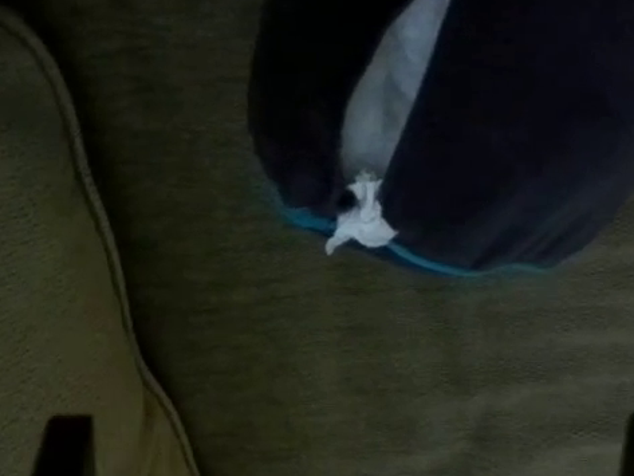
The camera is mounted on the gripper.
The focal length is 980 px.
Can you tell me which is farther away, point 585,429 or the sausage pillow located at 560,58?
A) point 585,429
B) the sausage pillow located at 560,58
A
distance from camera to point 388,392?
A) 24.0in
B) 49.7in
A
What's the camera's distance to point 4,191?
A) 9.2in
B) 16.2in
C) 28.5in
B
